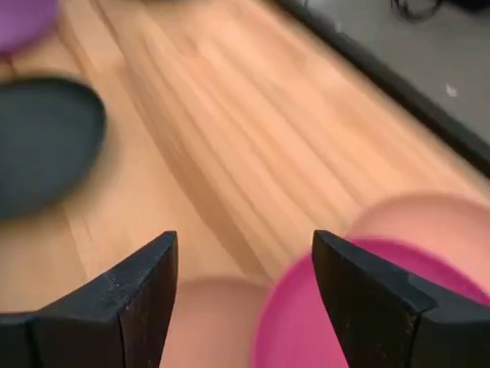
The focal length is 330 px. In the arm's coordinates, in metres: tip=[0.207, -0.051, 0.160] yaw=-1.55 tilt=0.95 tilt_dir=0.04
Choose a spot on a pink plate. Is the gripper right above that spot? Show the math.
Pink plate: pixel (296, 341)
Spot straight below the gripper: (238, 333)
Gap right in the image ≈ 0.039 m
Gap up in the image ≈ -0.009 m
Image right, in the arm's axes = (cos(yaw), sin(yaw)) = (cos(-1.55), sin(-1.55)) = (0.021, -1.000)
Image up, in the arm's axes = (-sin(yaw), cos(yaw)) = (1.000, 0.021)
Move = gap right × image right + gap up × image up = 0.039 × (0.021, -1.000) + (-0.009) × (1.000, 0.021) = (-0.008, -0.039) m
New position = tip + move = (0.207, -0.051) + (-0.008, -0.039) = (0.199, -0.090) m
Distance to move = √((-0.008)² + (-0.039)²) = 0.040 m
Lined up (within 0.02 m)? 0.040 ≥ 0.02, so no
